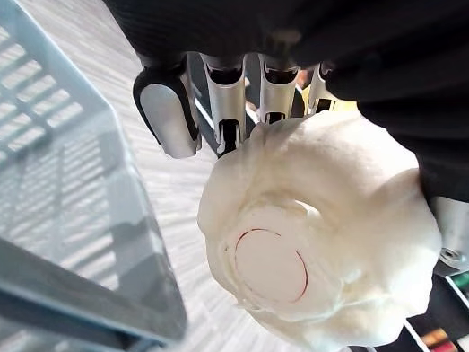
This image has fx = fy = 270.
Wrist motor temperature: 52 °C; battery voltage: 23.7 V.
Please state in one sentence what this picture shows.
A robotic hand with metallic fingers is at a large, pale object resembling the base of a cabbage, with a grey-blue plastic basket to the left.
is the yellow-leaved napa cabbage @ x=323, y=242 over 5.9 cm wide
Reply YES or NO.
YES
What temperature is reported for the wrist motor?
The wrist motor temperature is reported as 52 °C.
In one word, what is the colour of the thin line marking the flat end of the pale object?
Red
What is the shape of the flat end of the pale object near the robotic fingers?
Roughly circular
